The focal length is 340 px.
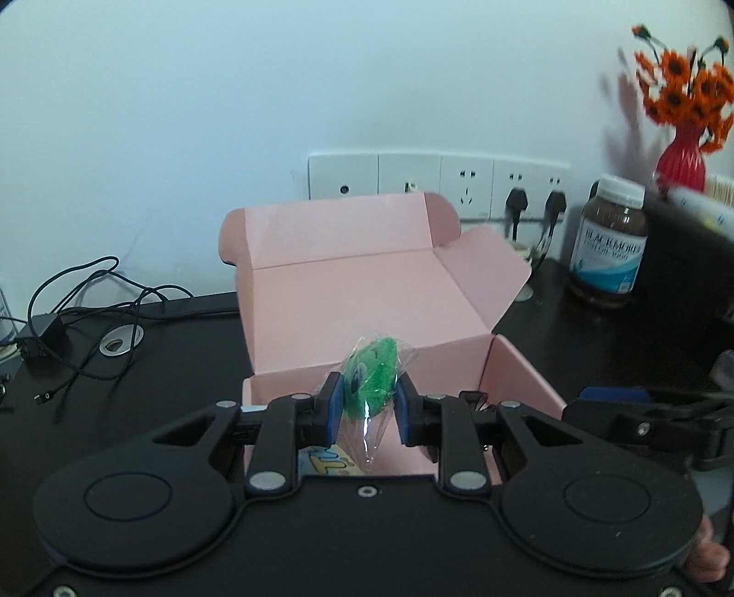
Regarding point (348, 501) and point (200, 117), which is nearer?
point (348, 501)

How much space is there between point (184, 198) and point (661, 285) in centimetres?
64.2

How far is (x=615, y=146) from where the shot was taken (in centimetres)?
47.7

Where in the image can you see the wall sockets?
(436, 185)

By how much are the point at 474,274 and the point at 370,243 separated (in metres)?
0.095

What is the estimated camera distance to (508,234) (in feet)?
1.633

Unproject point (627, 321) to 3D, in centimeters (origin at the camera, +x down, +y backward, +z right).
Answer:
(2.8, -35.4, 34.0)

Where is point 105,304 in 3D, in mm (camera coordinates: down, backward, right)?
(6, -388, -379)

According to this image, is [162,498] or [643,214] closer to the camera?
[162,498]

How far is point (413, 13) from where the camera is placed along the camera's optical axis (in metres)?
0.322

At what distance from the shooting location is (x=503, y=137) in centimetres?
42.9

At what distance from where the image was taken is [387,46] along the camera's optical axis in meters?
0.340

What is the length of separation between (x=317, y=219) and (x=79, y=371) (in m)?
0.297

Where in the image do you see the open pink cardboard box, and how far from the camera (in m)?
[367,294], 0.262 m

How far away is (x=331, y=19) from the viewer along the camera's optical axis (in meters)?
0.308

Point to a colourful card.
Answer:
[323,460]

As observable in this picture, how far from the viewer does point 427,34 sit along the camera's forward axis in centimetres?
34.0

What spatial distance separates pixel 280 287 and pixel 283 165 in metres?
0.196

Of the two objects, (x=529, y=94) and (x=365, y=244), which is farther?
(x=529, y=94)

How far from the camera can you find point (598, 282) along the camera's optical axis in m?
0.360

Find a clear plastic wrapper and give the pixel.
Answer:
(371, 383)
